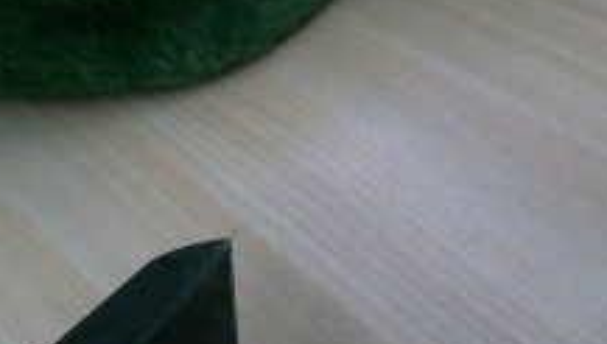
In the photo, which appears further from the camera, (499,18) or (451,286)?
(499,18)

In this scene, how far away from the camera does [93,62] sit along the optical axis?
0.147 metres

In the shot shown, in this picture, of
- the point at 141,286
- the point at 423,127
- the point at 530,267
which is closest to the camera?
the point at 141,286

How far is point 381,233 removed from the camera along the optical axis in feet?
0.393

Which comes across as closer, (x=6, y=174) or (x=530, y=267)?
(x=530, y=267)

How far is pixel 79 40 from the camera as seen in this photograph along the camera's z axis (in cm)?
14.5

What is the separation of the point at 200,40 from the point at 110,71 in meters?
0.021

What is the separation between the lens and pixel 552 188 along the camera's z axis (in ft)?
0.383

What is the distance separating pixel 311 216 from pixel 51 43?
68 millimetres

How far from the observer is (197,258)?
0.272ft

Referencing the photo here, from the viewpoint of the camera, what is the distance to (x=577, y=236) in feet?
0.362

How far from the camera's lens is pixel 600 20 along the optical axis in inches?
5.39

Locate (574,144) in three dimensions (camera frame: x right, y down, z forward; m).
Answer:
(0.057, -0.006, 0.121)

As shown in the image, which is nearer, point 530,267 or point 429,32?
point 530,267

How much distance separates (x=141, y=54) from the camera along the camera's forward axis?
0.483ft

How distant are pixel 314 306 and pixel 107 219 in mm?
49

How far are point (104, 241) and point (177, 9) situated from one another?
0.053 metres

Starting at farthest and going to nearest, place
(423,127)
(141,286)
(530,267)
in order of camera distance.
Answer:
(423,127) → (530,267) → (141,286)

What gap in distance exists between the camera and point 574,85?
0.422 ft

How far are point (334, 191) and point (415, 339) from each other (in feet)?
0.118

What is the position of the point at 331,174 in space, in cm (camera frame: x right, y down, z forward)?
(0.6, 0.1, 13.0)

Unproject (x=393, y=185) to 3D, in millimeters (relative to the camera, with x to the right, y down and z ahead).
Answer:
(19, 3, 125)

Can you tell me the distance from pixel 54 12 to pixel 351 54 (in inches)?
2.45
